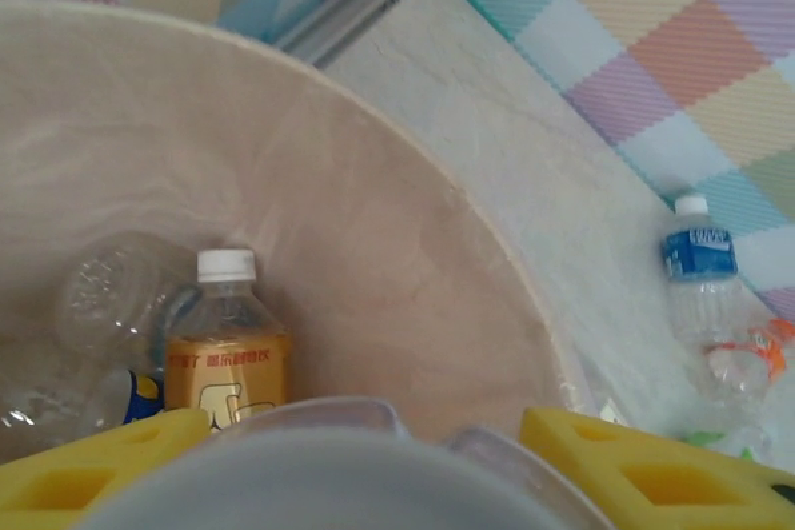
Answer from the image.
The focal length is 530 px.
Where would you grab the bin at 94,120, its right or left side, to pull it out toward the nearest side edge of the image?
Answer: Left
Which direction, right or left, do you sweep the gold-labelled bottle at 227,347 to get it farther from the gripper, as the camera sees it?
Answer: Left
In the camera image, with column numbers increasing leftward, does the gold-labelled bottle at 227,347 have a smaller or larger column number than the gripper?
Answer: Larger
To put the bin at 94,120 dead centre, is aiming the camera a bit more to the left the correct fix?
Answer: Yes
